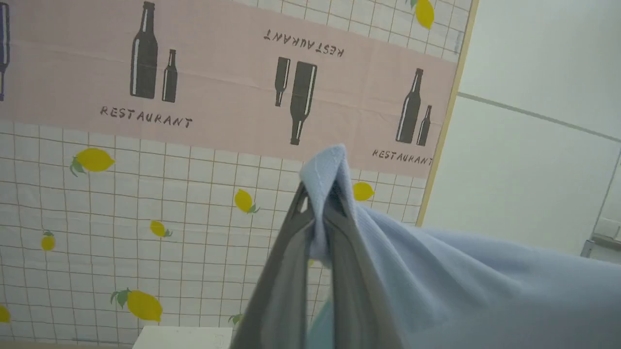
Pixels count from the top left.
* **closer: the spot at pixel 168,261 or the spot at pixel 150,25:** spot at pixel 150,25
* **closer: the spot at pixel 563,237 or the spot at pixel 377,30:** spot at pixel 377,30
* **closer: the spot at pixel 414,168 or the spot at pixel 127,37:** spot at pixel 127,37
